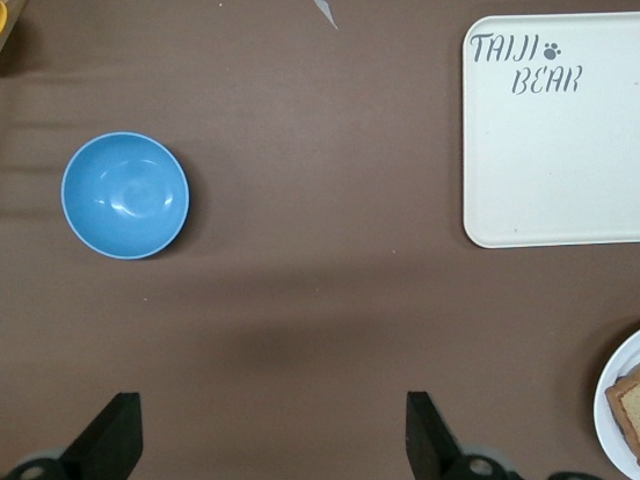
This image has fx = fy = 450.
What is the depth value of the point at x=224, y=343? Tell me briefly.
540 mm from the camera.

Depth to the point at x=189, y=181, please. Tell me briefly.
515 mm from the camera.

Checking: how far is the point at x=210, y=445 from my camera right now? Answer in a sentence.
It's roughly 554 mm from the lens.

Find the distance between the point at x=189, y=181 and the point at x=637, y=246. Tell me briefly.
approx 544 mm

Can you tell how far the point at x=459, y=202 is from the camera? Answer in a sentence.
Its depth is about 536 mm.

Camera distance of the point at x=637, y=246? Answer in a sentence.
The depth is 555 mm.

